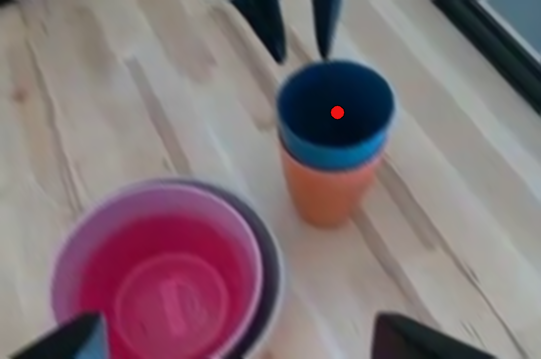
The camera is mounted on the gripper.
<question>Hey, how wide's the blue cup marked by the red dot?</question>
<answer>0.077 meters</answer>
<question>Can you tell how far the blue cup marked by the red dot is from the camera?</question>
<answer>0.431 meters</answer>
